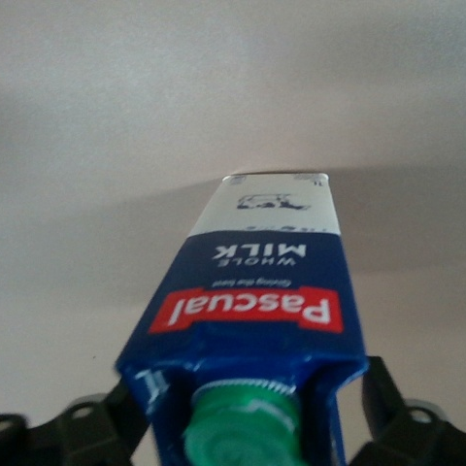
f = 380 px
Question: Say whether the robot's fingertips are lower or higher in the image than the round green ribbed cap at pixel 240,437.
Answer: Higher.

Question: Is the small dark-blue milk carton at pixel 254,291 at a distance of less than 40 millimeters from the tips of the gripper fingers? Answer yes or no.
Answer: no

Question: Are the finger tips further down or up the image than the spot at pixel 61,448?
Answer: Up.

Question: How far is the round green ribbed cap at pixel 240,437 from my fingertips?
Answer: About 2.8 inches.

